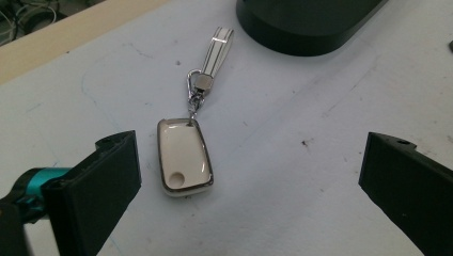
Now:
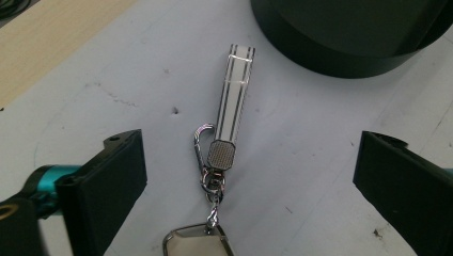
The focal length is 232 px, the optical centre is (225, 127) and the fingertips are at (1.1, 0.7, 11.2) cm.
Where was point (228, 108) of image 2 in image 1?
[211, 57]
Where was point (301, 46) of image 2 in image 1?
[264, 31]
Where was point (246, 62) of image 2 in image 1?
[226, 37]
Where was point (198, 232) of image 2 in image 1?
[181, 123]
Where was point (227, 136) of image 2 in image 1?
[208, 72]
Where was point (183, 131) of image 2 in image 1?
[181, 74]
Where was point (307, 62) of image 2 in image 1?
[269, 44]
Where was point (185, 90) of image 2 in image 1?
[186, 52]
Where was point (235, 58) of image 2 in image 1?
[220, 35]
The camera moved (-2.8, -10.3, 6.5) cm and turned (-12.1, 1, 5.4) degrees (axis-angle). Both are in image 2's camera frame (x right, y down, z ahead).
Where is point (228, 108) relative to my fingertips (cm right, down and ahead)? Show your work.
Match in image 1: (211, 57)
Lens distortion: small
Without the rotation = (211, 57) rotated by (12.1, -1, -5.4) degrees = (196, 1)
Disparity in y = 1 - 108 = -107 px
Pixels from centre = 1 - 127 = -126 px
Depth = (focal length × move down - pixels from centre × move ahead) / disparity = (232 × (-10.3) - (-126) × 6.5) / (-107) = (-2389.6 - (-819)) / (-107) = -1570.6 / (-107) = 14.7 cm
Right of the camera = (x - centre x) × depth / focal length = (228 - 225) × 14.7 / 232 = 0.2 cm
Down from the camera = (y - centre y) × depth / focal length = (108 - 127) × 14.7 / 232 = -1.2 cm
From the fingertips = (right, down, depth) - fingertips = (0.2, -1.2, 14.7) - (1.1, 0.7, 11.2) = (-0.9, -1.9, 3.5) cm
Is that point where the fingertips would close? no
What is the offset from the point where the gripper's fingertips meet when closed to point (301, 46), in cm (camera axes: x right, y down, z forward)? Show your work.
Match in image 1: (264, 31)
Lens distortion: small
Without the rotation = (264, 31) rotated by (12.1, -1, -5.4) degrees = (252, -36)
Disparity in y = -36 - 46 = -82 px
Pixels from centre = -36 - 127 = -163 px
Depth = (focal length × move down - pixels from centre × move ahead) / disparity = (232 × (-10.3) - (-163) × 6.5) / (-82) = (-2389.6 - (-1059.5)) / (-82) = -1330.1 / (-82) = 16.2 cm
Right of the camera = (x - centre x) × depth / focal length = (301 - 225) × 16.2 / 232 = 5.3 cm
Down from the camera = (y - centre y) × depth / focal length = (46 - 127) × 16.2 / 232 = -5.7 cm
From the fingertips = (right, down, depth) - fingertips = (5.3, -5.7, 16.2) - (1.1, 0.7, 11.2) = (4.2, -6.4, 5.0) cm
Is that point where the fingertips would close? no
